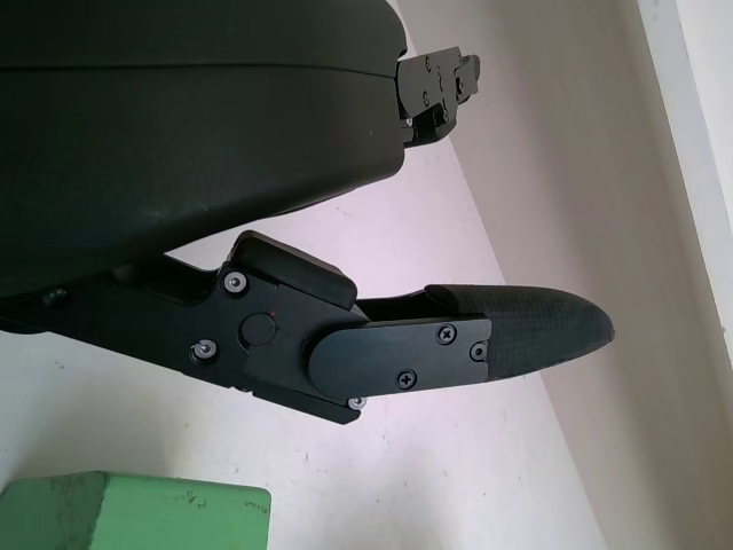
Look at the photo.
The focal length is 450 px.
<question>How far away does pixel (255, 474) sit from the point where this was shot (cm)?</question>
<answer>18.8cm</answer>
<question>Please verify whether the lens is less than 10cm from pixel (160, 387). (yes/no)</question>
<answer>no</answer>
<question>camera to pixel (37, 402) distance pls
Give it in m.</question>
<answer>0.126m</answer>
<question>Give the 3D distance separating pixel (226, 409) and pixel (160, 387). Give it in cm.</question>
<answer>3.1cm</answer>
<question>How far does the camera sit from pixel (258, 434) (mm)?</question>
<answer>195mm</answer>
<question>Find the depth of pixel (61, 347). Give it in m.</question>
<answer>0.135m</answer>
